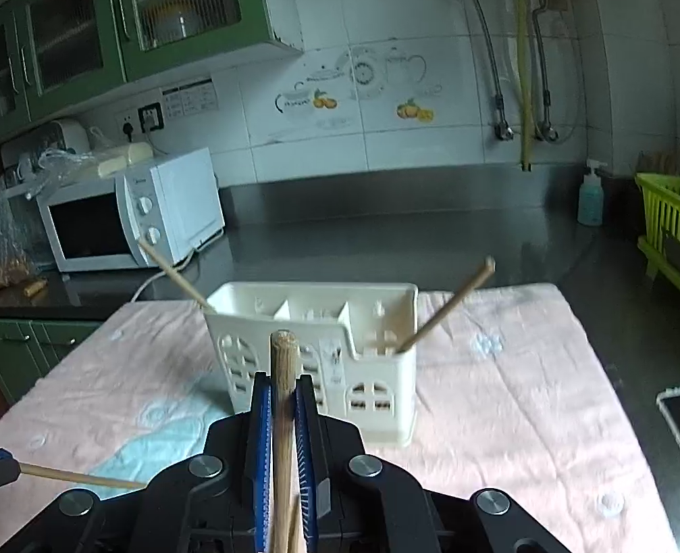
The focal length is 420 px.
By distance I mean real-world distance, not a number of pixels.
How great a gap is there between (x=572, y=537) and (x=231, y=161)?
1.191 m

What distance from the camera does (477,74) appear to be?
3.219 feet

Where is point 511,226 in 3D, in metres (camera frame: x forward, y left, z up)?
(0.948, -0.420, 0.119)

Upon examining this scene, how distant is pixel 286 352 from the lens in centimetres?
11.2

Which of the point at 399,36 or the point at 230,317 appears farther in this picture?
the point at 399,36

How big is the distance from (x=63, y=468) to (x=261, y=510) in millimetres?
438

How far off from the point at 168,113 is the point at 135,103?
0.427 ft

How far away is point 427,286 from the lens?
70.6 cm

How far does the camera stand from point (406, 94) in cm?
103.8

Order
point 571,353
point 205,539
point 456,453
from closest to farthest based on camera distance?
point 205,539
point 456,453
point 571,353

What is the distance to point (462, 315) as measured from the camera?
584 millimetres

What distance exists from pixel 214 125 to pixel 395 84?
53.7 centimetres

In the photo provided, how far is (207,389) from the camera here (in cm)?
48.5

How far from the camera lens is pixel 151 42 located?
79.1cm

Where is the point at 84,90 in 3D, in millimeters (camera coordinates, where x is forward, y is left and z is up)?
(815, 614, 473)

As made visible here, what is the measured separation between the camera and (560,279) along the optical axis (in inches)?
26.66

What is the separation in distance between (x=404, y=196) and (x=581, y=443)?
0.887m

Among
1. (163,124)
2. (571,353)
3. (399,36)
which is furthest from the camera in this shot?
(163,124)

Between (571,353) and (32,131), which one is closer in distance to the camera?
(571,353)

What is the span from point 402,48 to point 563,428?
979 millimetres

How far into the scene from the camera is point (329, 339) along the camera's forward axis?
336 millimetres

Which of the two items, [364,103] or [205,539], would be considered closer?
[205,539]

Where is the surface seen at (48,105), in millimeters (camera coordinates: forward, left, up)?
(839, 757, 468)
